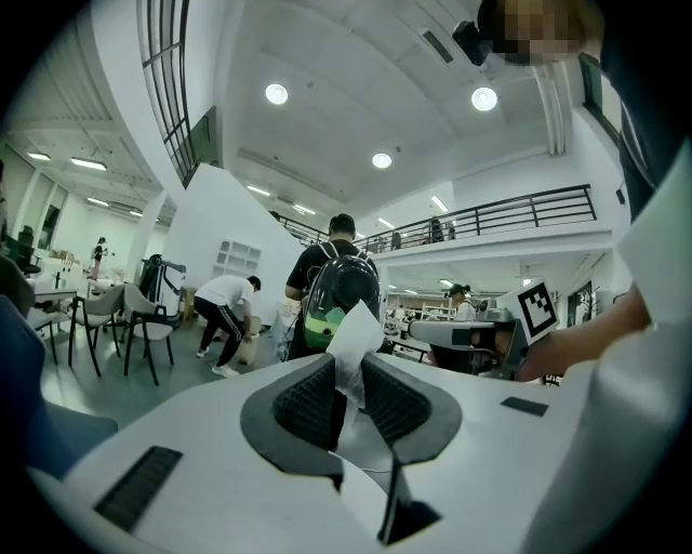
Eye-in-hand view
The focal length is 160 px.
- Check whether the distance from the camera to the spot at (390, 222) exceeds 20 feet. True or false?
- true
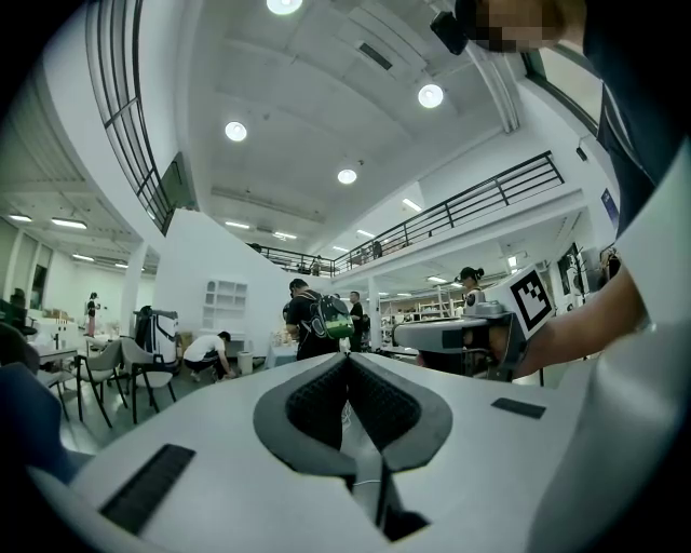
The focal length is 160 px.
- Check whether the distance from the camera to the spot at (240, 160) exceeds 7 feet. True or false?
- true
